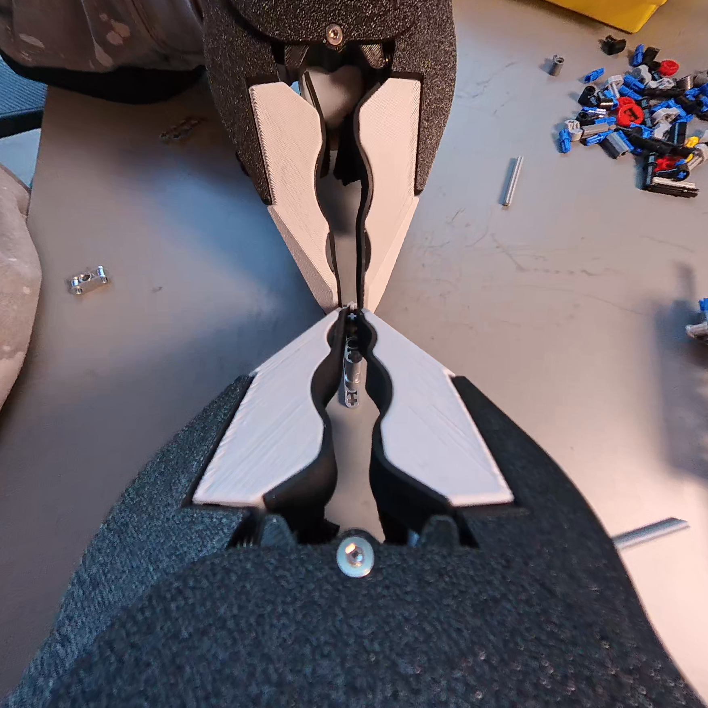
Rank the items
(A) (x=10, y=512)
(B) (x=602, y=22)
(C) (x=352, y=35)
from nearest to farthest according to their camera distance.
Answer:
(C) (x=352, y=35)
(A) (x=10, y=512)
(B) (x=602, y=22)

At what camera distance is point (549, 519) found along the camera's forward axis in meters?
0.06

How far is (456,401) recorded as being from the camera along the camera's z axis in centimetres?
8.8

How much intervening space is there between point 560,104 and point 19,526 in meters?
0.41

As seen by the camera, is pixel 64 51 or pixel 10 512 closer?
pixel 10 512

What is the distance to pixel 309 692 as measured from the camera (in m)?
0.04

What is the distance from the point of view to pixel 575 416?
0.17 meters

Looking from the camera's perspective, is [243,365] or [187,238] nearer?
[243,365]

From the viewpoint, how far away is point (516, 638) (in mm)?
44

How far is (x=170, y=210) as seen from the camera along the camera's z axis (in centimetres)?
21.9

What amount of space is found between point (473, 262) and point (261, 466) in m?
0.17

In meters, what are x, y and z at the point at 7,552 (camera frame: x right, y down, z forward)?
(-0.169, 0.096, 0.161)

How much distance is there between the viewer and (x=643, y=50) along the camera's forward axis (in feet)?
0.77

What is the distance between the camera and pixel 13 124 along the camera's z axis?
0.31 meters

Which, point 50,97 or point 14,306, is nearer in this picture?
point 14,306

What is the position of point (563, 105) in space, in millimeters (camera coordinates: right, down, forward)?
(149, -177, 226)

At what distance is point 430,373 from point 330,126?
12.9 cm

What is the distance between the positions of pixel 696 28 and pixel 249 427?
1.380 feet

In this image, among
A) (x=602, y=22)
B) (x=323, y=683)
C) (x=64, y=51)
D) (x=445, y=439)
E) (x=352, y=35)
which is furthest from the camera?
(x=602, y=22)

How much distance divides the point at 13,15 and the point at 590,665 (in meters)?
0.40

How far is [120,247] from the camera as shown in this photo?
0.21m

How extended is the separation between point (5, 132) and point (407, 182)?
43.0cm

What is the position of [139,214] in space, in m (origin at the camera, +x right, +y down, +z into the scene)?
(-0.145, -0.095, 0.219)
